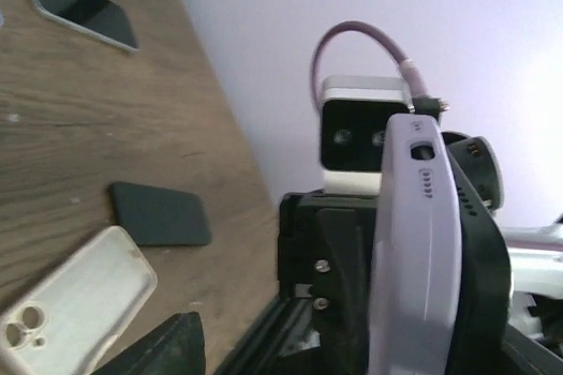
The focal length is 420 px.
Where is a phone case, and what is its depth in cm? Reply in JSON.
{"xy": [52, 336], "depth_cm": 31.1}
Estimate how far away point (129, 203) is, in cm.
44.0
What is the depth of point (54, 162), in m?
0.379
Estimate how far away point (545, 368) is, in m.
0.064
